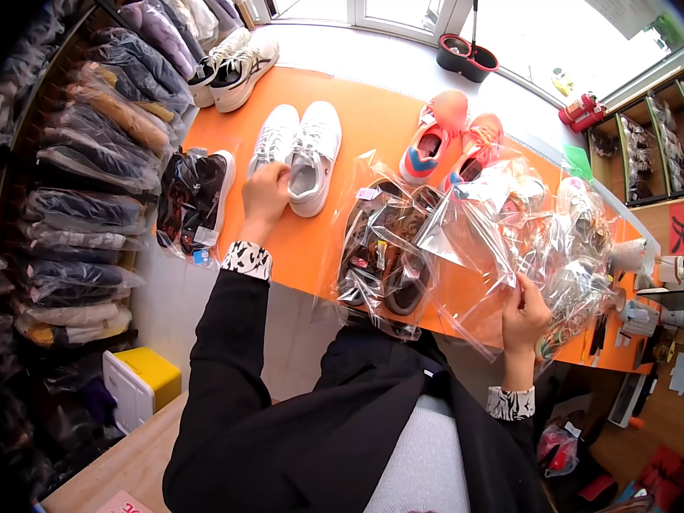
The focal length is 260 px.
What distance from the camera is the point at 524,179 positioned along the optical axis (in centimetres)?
49.8

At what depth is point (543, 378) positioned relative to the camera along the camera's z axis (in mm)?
1537

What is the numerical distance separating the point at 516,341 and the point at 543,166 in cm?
61.6

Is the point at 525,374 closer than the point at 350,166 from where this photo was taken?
Yes

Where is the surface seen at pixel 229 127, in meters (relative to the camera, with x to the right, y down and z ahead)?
(-0.329, -0.375, 0.642)

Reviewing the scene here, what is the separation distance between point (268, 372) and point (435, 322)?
1.212 metres

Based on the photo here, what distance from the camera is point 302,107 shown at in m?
0.625

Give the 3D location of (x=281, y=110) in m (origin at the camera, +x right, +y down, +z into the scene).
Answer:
(-0.154, -0.365, 0.569)

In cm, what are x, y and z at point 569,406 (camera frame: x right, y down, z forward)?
(139.7, 93.2, 93.9)

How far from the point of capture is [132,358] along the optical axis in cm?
115.7

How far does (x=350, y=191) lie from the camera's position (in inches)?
23.74

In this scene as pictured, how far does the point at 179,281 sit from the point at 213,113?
125.9 centimetres

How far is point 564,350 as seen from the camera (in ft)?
1.844

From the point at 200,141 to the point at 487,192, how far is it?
77.7 centimetres

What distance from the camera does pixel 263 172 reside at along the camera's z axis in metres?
0.398

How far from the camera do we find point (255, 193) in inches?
15.68

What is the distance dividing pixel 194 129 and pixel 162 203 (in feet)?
0.849

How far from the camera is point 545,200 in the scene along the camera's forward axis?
54.0cm

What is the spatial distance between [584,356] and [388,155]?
37.63 inches
